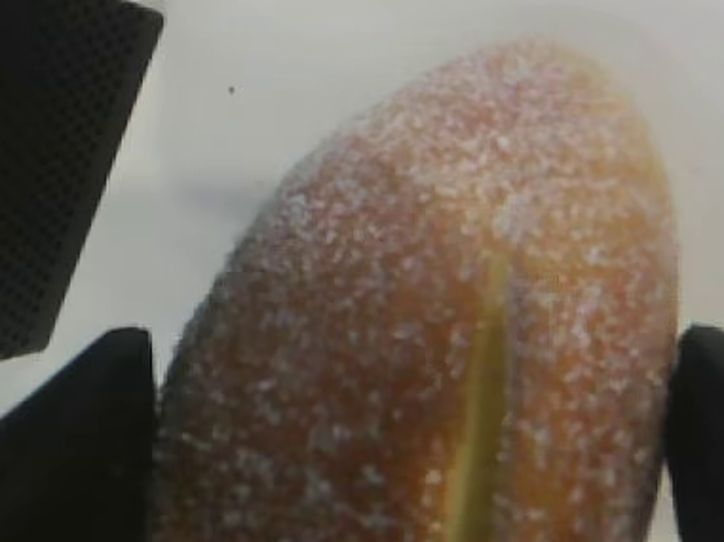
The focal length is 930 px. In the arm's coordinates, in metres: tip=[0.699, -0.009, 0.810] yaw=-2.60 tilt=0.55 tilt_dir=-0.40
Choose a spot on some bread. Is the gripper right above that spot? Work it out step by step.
Bread: pixel (415, 398)
Where the gripper would land: (415, 394)
Error right in the picture ≈ 0.007 m
Error up in the picture ≈ 0.004 m
Picture right, in the arm's axes = (cos(yaw), sin(yaw)) = (cos(-2.60), sin(-2.60)) = (-0.857, -0.516)
Picture up, in the arm's axes = (-sin(yaw), cos(yaw)) = (0.516, -0.857)
Move = error right · picture right + error up · picture up = 0.007 · (-0.857, -0.516) + 0.004 · (0.516, -0.857) = (-0.004, -0.007) m
Goal = tip + move = (0.699, -0.009) + (-0.004, -0.007) = (0.695, -0.016) m
Distance to move = √((-0.004)² + (-0.007)²) = 0.008 m
Lined up (within 0.02 m)? 0.008 < 0.02, so yes
